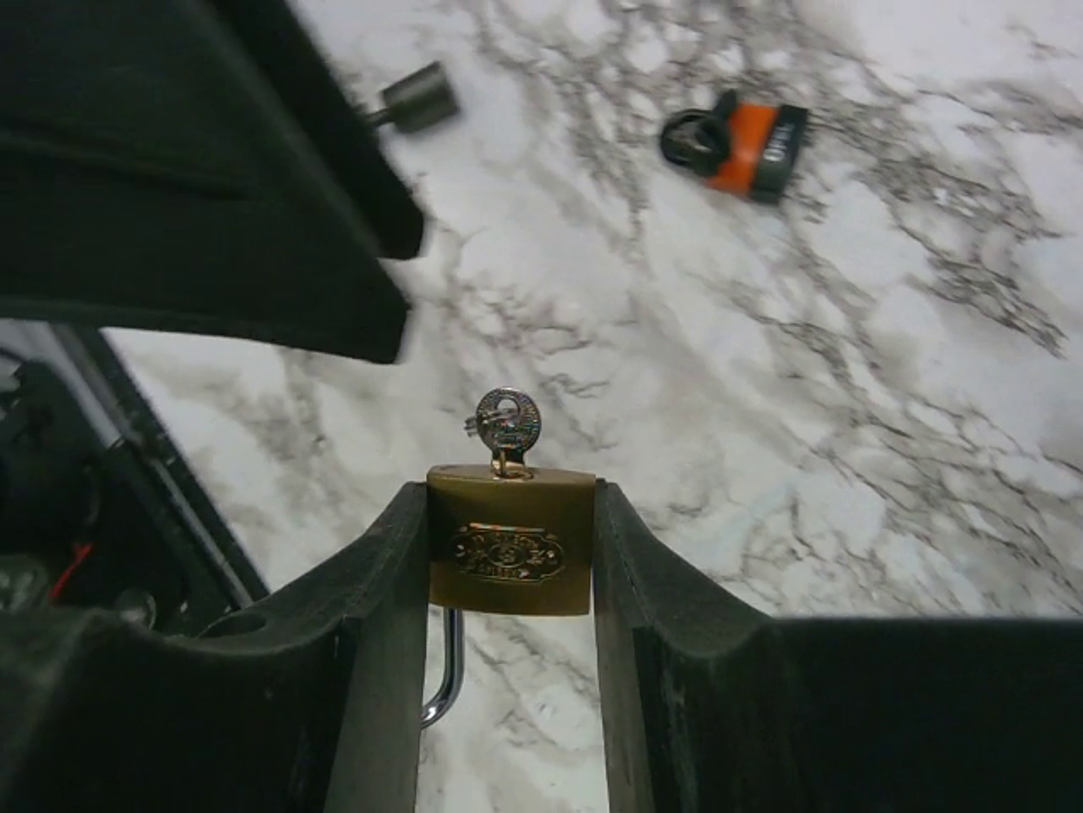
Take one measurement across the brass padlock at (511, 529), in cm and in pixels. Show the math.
Physical size ≈ 4.8 cm
Opposite edges: (511, 390), (511, 613)
Size in the image = 613 − 390 = 223 px
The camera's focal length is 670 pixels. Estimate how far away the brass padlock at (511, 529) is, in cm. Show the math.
Distance = focal length × physical size / size in the image = 670 × 4.8 / 223 = 14.4 cm
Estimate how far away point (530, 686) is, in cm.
32.9
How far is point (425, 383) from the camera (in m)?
0.369
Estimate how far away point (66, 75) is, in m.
0.087
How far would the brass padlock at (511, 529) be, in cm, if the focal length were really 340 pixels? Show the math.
Distance = focal length × physical size / size in the image = 340 × 4.8 / 223 = 7.3 cm
